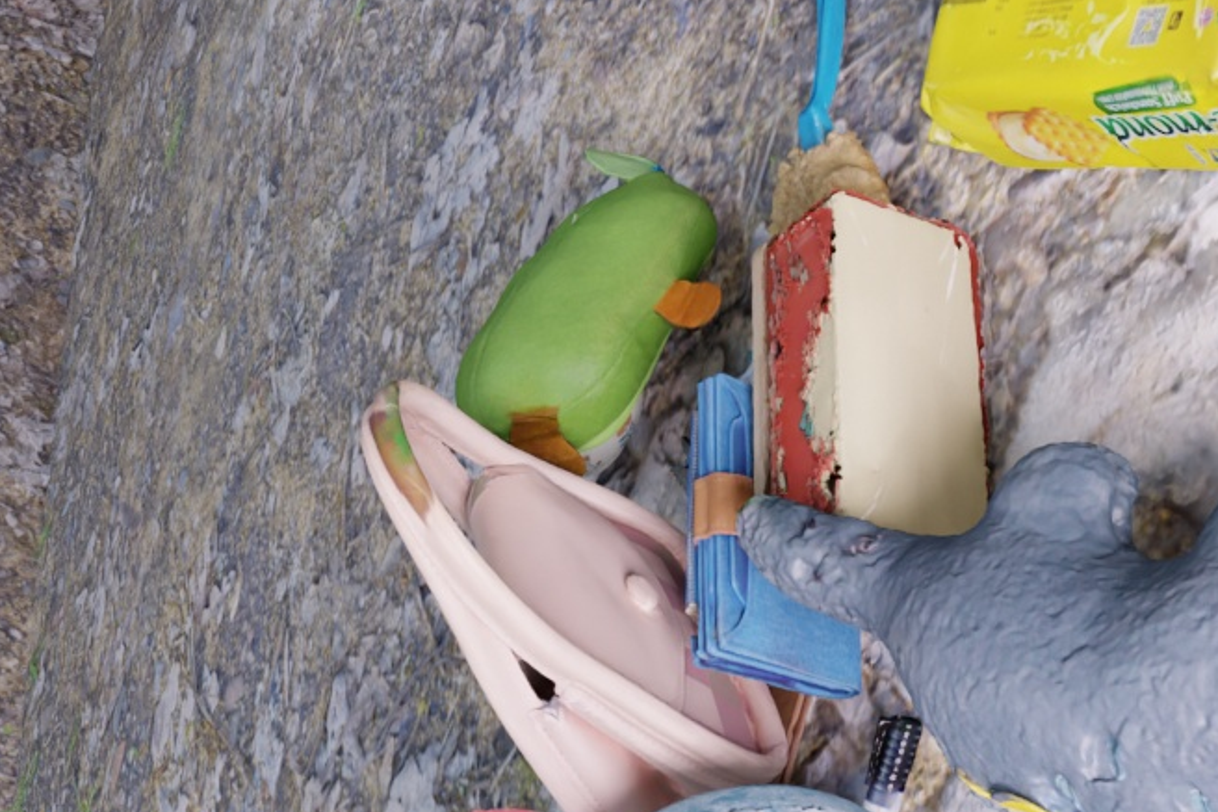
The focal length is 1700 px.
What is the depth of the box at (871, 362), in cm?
74.0
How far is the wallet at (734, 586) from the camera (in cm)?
77.4
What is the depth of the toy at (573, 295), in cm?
93.6
